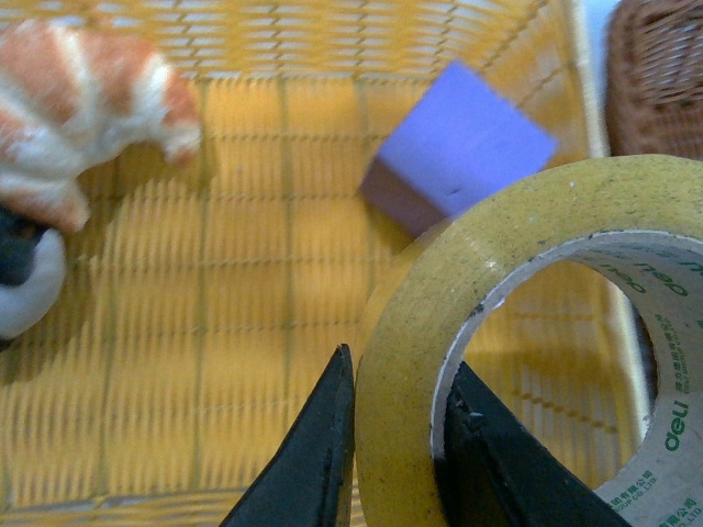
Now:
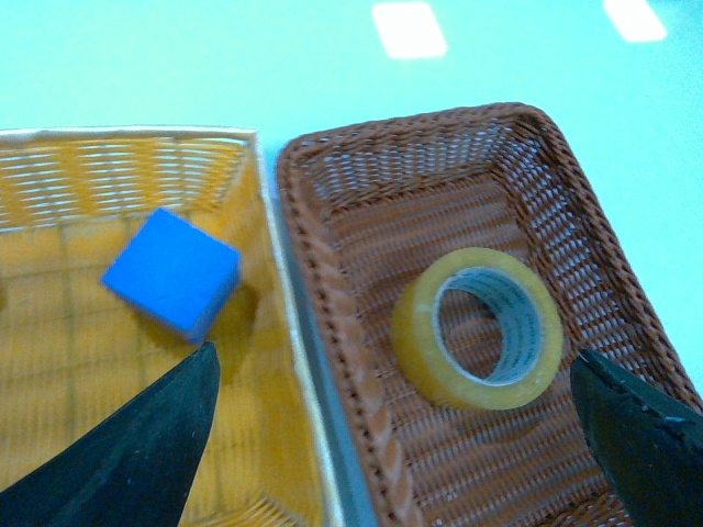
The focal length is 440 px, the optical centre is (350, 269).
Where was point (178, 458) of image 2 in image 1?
on the gripper
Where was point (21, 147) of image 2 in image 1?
out of view
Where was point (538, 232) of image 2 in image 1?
out of view
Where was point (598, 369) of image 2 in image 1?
on the gripper
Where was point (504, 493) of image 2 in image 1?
out of view
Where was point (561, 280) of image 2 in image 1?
out of view
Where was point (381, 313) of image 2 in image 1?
hidden
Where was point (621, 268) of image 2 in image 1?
out of view
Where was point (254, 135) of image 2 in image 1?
out of view
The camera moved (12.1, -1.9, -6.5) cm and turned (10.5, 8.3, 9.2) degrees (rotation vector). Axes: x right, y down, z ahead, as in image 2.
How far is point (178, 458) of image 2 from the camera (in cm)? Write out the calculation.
Same point in image 1: it moves with the camera, so can't triangulate
Estimated depth ~ 8.2 cm
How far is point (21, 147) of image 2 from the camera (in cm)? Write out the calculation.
Same point in image 1: out of view, so can't triangulate
Estimated depth ~ 26.8 cm
